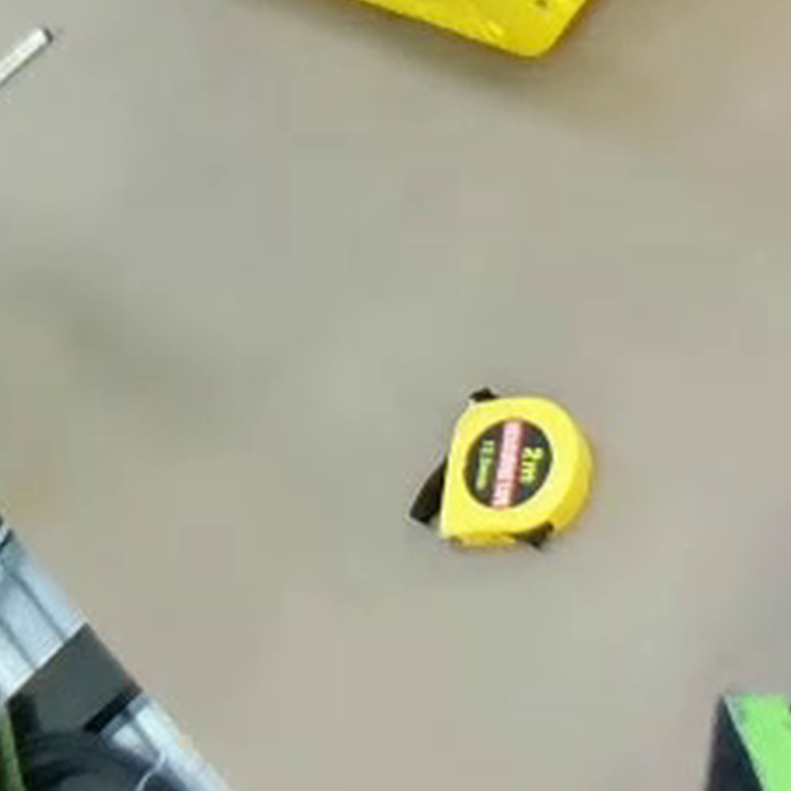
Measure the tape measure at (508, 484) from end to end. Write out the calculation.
True size ≈ 6.5 cm
Endpoints: (476, 543), (554, 402)
Size in pixels = √((554 − 476)² + (543 − 402)²) = 161 px
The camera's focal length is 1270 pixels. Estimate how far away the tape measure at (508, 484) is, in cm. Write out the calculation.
Distance from the camera = focal length × true size / size in pixels = 1270 × 6.5 / 161 = 51.3 cm
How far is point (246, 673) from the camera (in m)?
0.548
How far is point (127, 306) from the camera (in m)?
0.697
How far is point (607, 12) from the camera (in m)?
0.612
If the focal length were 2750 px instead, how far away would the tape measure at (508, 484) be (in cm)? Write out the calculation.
Distance from the camera = focal length × true size / size in pixels = 2750 × 6.5 / 161 = 111.0 cm
